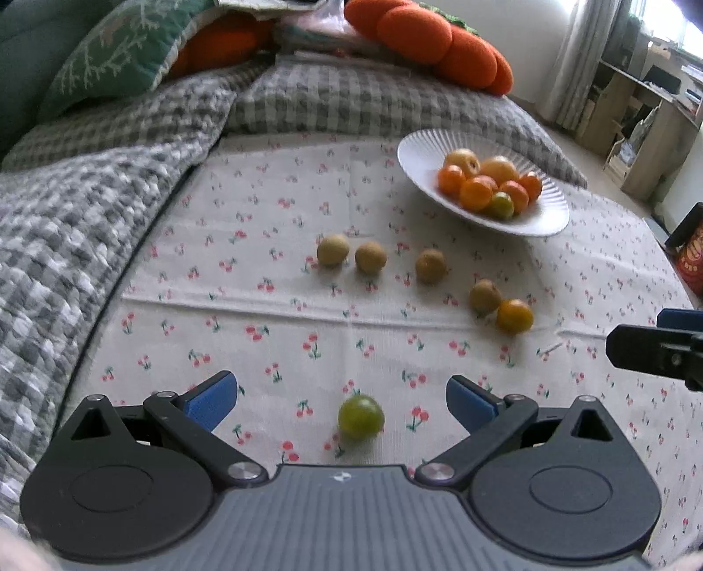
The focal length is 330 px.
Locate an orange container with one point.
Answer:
(692,259)

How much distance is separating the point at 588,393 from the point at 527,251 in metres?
0.17

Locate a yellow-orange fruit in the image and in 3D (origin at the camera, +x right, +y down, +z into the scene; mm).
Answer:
[515,316], at (140, 13, 238)

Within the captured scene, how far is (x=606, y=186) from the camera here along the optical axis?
1.35m

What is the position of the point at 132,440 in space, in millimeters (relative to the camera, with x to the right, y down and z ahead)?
(-51, 34, 63)

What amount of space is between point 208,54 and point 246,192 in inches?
14.73

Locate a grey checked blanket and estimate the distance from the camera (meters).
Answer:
[88,184], 0.244 meters

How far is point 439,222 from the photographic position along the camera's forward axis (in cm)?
32.9

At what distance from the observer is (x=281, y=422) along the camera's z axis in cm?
19.8

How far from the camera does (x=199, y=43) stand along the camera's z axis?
411 millimetres

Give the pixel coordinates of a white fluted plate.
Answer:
[422,149]

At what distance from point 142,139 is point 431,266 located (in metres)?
0.41

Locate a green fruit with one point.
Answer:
(361, 416)

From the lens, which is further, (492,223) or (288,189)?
(288,189)

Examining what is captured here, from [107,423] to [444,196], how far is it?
0.34 metres

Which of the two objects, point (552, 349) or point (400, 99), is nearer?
point (552, 349)

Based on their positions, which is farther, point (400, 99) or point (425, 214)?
point (400, 99)

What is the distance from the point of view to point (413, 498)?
0.05m

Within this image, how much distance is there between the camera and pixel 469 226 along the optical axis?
331mm

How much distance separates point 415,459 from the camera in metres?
0.19

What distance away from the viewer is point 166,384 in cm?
20.3

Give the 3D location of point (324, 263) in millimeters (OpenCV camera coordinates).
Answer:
(-14, -31, 275)
